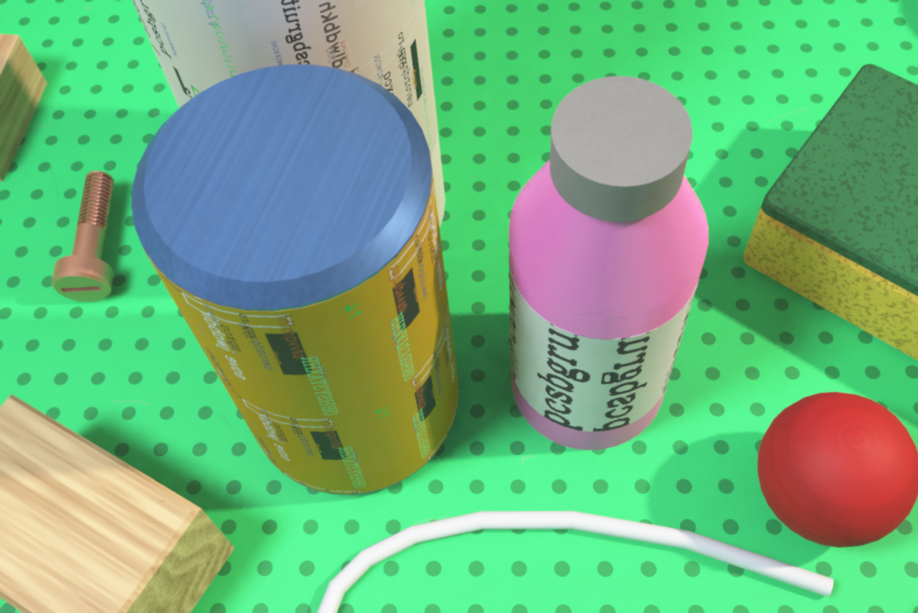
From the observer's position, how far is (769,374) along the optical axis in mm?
322

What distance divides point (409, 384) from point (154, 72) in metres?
0.208

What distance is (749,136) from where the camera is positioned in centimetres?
36.9

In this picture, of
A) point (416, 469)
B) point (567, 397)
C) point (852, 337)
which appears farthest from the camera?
point (852, 337)

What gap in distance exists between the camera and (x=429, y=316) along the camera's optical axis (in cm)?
24.7

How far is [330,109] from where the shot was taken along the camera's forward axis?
226 millimetres

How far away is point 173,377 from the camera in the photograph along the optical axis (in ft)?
1.091

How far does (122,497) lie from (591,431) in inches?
5.22

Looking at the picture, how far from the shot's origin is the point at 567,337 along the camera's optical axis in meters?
0.253

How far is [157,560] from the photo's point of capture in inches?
10.33

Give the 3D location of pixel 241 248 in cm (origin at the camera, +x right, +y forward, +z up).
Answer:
(-4.5, 20.9, 1.2)

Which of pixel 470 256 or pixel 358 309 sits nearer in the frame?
pixel 358 309

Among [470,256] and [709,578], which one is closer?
[709,578]

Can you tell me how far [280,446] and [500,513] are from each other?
0.068m

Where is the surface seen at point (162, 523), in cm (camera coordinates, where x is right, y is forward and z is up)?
(-7.8, 26.7, -5.7)

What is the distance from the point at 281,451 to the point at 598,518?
9.4 cm

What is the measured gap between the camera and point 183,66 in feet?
0.844
